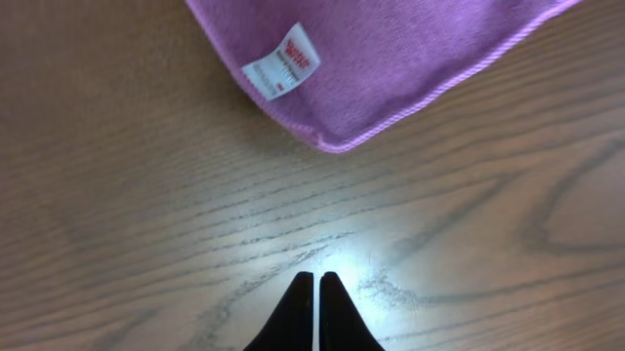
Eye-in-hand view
The estimated depth of the surface at <403, 217> from the camera is 17.7 centimetres.
The estimated distance from the surface at <346, 154> to the surface at <428, 107> is 4.9 centimetres.
From the viewpoint of this photo, the surface at <266, 191> is 16.9 centimetres away.
From where the picture was taken, the surface at <346, 154> is about 16.7 centimetres away.
The camera is separated from the surface at <176, 280> by 17.9 centimetres.
The depth of the surface at <474, 45> is 15.1 centimetres.
In this image, the depth of the surface at <209, 27> is roughly 14.3 centimetres.
